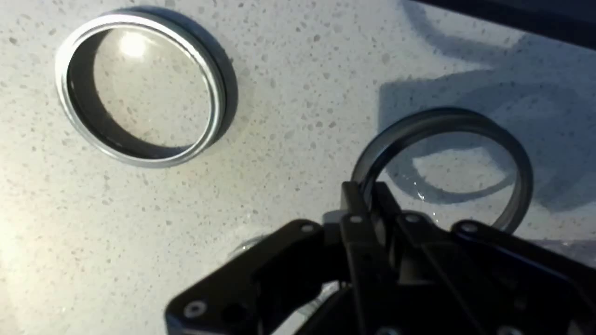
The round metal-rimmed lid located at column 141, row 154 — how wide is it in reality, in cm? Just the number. 8.8
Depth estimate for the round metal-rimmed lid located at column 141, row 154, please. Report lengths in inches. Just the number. 8.5
